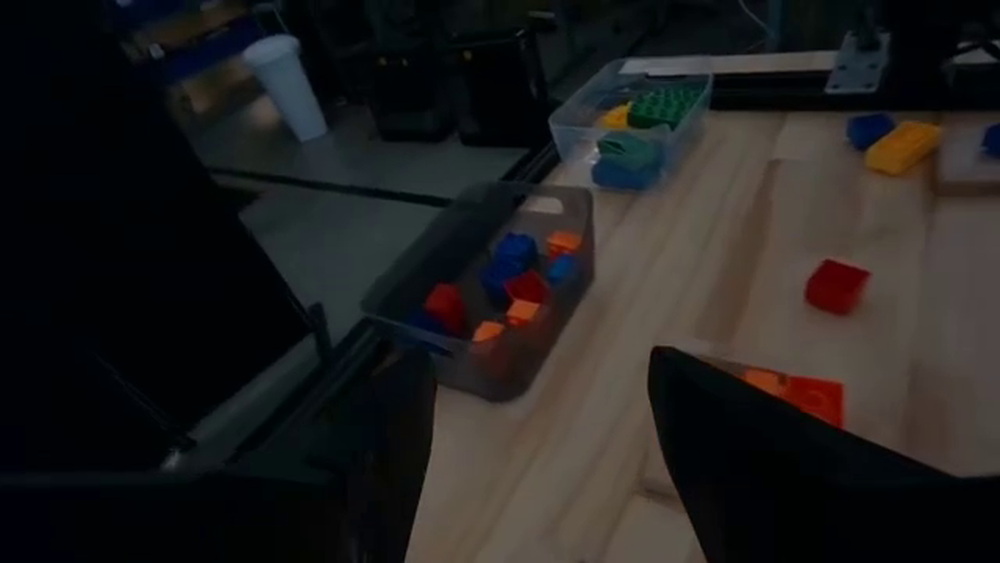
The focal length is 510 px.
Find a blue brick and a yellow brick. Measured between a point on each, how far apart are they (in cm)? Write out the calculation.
Blue brick: pixel (869, 127), depth ≈ 51.8 cm
Yellow brick: pixel (911, 141), depth ≈ 48.3 cm
Offset in the image plane ≈ 2.9 cm
Depth offset = 51.8 - 48.3 = 3.5 cm
Straight-line distance = √(offset in the image plane² + depth offset²) = √(2.9² + 3.5²) = 4.5 cm
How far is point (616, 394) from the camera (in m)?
0.38
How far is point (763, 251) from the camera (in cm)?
45.3
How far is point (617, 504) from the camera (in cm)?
31.7
